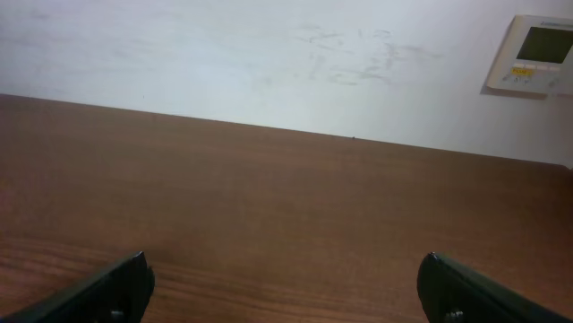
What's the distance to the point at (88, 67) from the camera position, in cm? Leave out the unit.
60.1
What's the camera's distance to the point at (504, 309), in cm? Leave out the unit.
6.0
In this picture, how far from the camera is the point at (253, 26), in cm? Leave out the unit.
53.4
